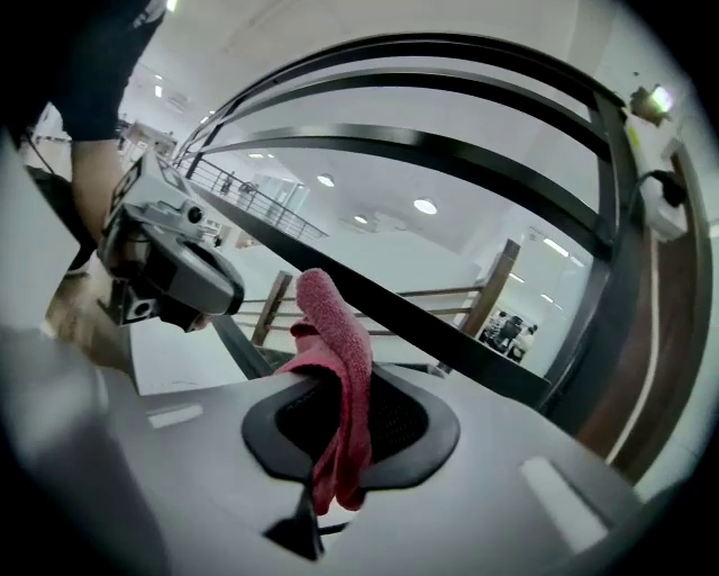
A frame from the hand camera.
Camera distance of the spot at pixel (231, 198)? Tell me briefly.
The distance between the lens and the spot at pixel (231, 198) is 162.2 inches.
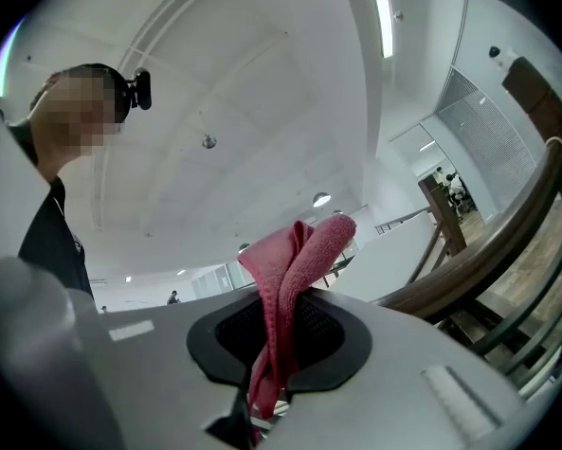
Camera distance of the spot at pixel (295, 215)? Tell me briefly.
The distance between the lens and the spot at pixel (295, 215) is 257.7 inches.
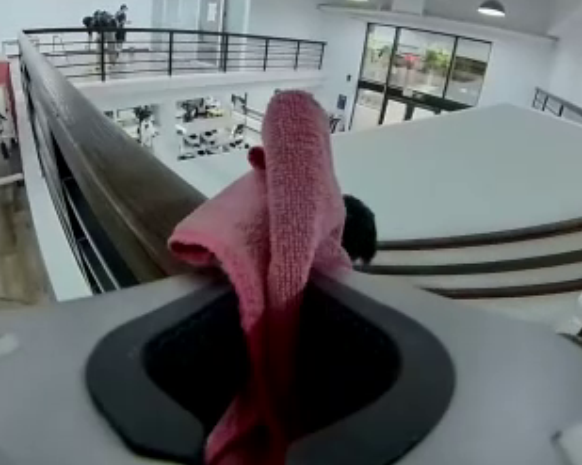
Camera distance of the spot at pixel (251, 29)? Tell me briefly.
The distance between the lens and the spot at pixel (251, 29) is 189.9 inches.
